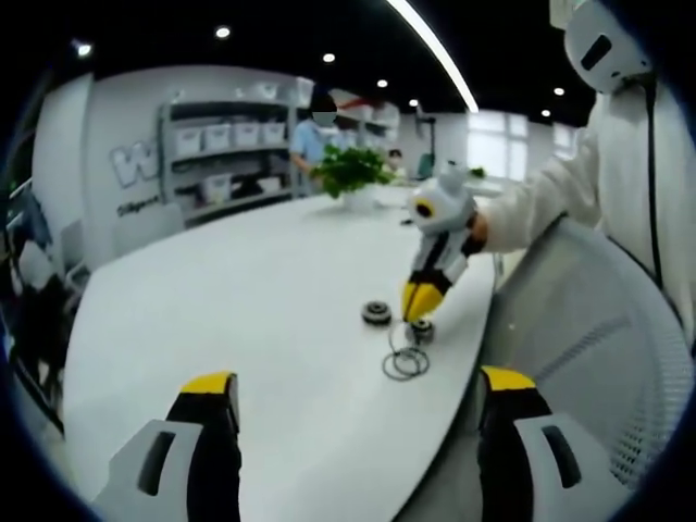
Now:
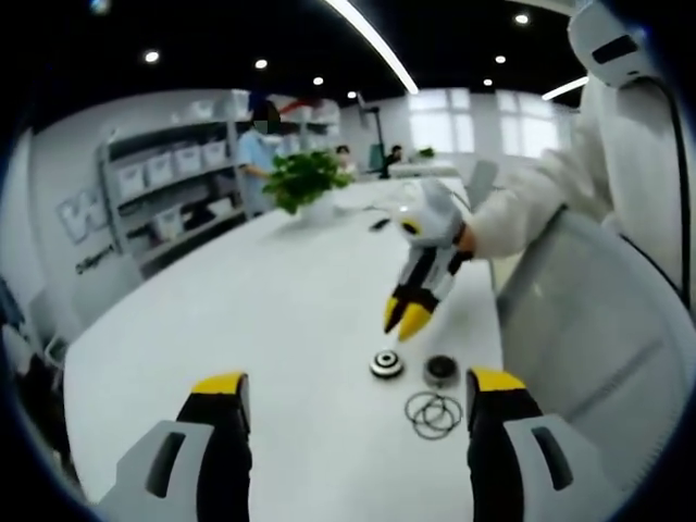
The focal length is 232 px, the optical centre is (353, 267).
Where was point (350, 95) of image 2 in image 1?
[412, 103]
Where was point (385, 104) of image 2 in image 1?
[443, 118]
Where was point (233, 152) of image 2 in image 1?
[290, 136]
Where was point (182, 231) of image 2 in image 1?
[229, 198]
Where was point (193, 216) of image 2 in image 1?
[241, 187]
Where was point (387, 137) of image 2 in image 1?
[441, 150]
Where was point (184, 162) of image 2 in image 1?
[242, 135]
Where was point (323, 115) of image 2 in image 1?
[383, 118]
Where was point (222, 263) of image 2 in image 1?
[262, 227]
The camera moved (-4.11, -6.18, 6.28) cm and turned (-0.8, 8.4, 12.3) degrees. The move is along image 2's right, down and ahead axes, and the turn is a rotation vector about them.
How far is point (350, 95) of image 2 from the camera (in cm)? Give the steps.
In image 1: (412, 103)
Lens distortion: too large to triangulate
Depth by eye ≈ 427.6 cm
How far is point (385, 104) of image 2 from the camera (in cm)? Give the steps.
In image 1: (443, 118)
Lens distortion: too large to triangulate
Depth by eye ≈ 430.4 cm
